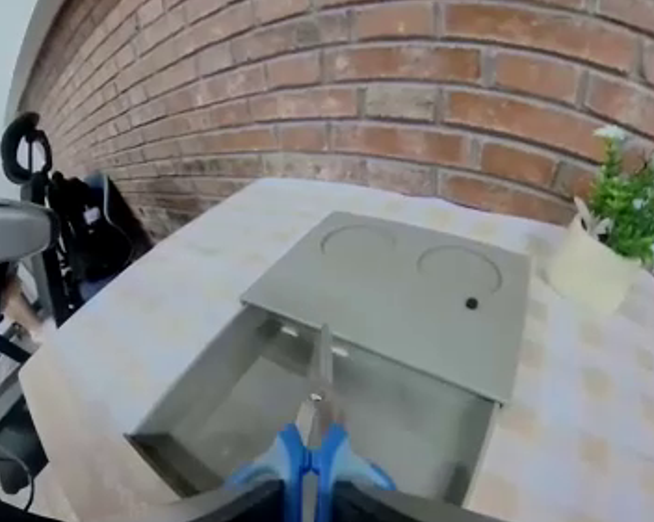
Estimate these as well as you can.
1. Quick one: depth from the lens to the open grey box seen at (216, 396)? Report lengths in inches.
Around 9.1 in
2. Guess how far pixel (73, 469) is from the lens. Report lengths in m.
Around 0.176 m
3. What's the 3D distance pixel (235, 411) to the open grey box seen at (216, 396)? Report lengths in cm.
Around 2.7 cm
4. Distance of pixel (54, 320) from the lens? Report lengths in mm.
Around 828 mm
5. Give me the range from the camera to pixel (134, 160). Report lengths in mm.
Around 908 mm
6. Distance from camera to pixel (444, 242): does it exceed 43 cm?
Nope
